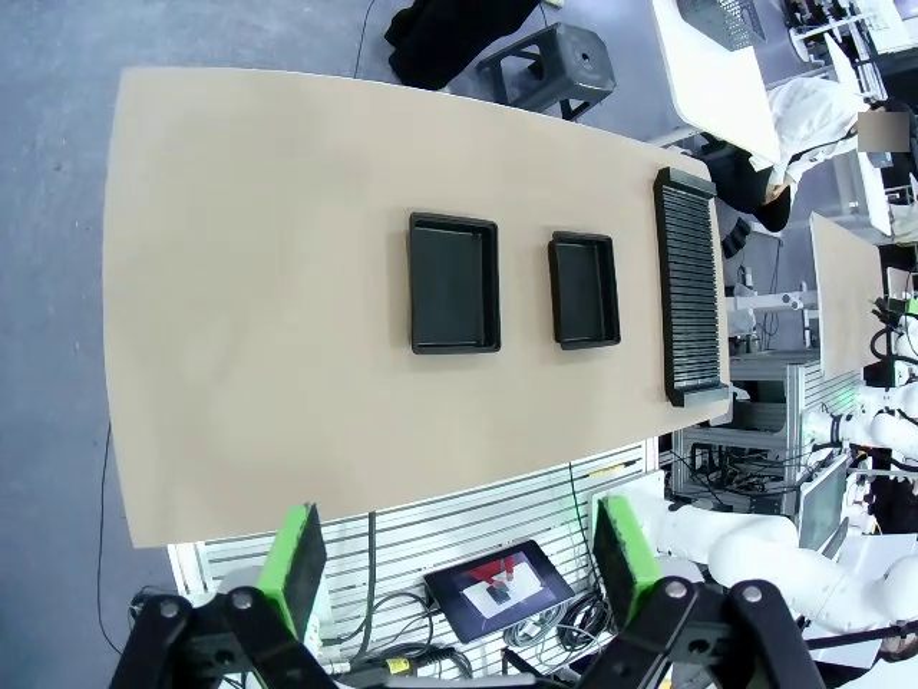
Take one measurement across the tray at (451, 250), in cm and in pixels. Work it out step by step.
Real span ≈ 12.6 cm
Edge pixels: (411, 284), (497, 282)
Span in pixels = √((497 - 411)² + (284 - 282)²) = 86 px
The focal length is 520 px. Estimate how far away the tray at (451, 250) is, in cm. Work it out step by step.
Depth = focal length · real span / span in pixels = 520 · 12.6 / 86 = 76.2 cm
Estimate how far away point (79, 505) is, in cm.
113.5
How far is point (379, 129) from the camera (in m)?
0.669
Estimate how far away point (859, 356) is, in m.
1.771
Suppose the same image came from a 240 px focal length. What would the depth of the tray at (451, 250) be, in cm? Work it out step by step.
Depth = focal length · real span / span in pixels = 240 · 12.6 / 86 = 35.2 cm
